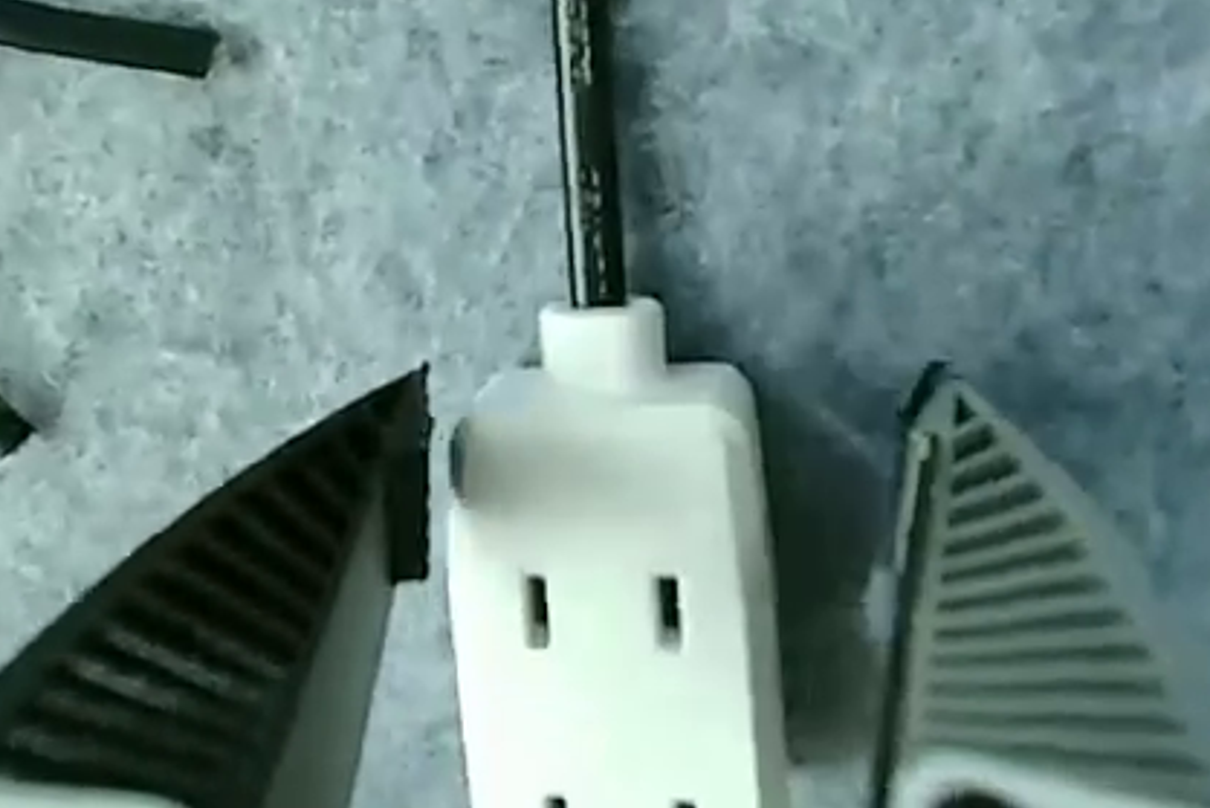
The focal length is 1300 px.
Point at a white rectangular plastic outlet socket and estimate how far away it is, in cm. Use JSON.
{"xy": [615, 670], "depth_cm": 12.3}
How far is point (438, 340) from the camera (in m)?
0.136
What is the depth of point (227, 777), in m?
0.083
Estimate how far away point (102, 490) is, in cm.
15.0
